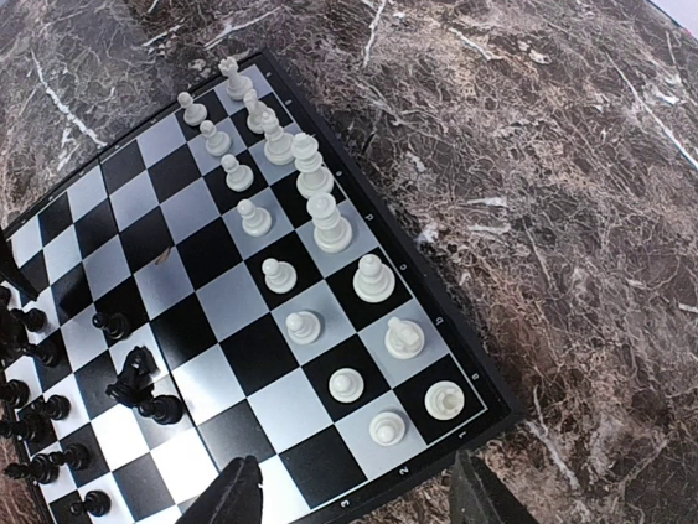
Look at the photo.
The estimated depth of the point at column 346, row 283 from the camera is 20.8 cm.
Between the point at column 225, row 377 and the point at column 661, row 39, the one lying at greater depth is the point at column 661, row 39.
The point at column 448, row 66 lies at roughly 26.5 cm from the camera.
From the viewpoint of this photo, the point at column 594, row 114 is 24.1 cm away.
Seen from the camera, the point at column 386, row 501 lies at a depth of 17.5 cm.
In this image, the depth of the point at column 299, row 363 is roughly 19.9 cm.
